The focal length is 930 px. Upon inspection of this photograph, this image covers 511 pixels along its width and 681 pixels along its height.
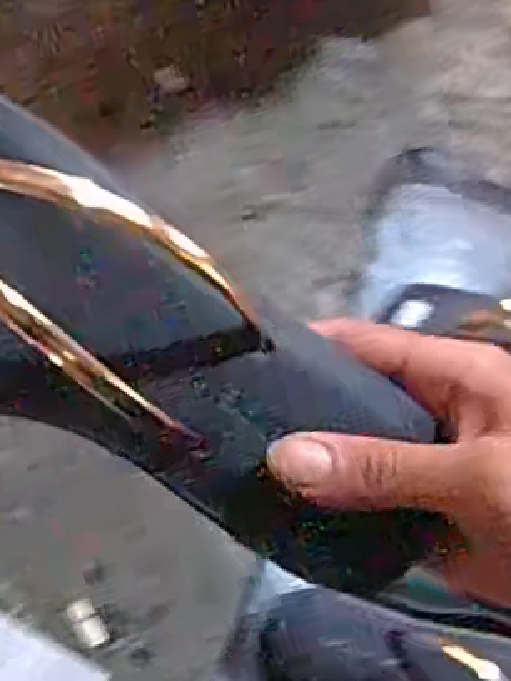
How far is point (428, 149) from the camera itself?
824 millimetres

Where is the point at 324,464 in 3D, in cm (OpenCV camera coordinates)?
(2.0, 3.7, 27.3)

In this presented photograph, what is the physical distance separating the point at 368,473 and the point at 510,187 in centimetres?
57.3

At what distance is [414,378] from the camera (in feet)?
0.998

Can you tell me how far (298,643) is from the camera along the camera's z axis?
1.960 ft

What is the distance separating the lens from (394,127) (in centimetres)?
83.1

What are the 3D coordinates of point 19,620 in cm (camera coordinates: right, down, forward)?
(-15.5, 18.3, 58.0)

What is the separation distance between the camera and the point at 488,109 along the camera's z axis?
0.822 m

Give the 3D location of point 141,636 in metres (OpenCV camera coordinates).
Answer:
(-0.075, 0.196, 0.591)

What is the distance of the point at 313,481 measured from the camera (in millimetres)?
271

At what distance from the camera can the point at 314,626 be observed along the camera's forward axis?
599mm

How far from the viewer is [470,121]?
32.30 inches

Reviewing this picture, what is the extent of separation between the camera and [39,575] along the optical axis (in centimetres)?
59.5
